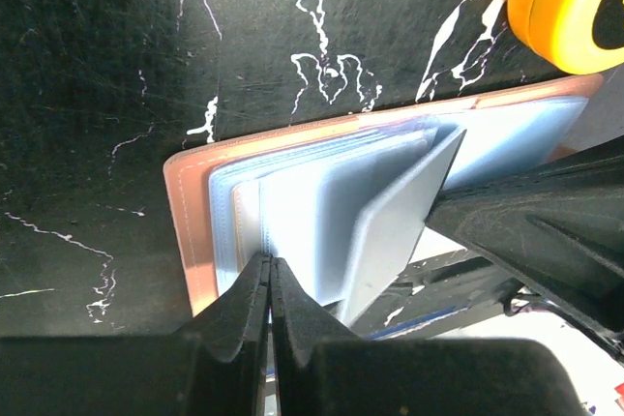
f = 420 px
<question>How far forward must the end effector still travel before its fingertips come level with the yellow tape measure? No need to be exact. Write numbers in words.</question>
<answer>Sixteen millimetres.</answer>
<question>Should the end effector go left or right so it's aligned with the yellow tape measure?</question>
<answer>Right.</answer>
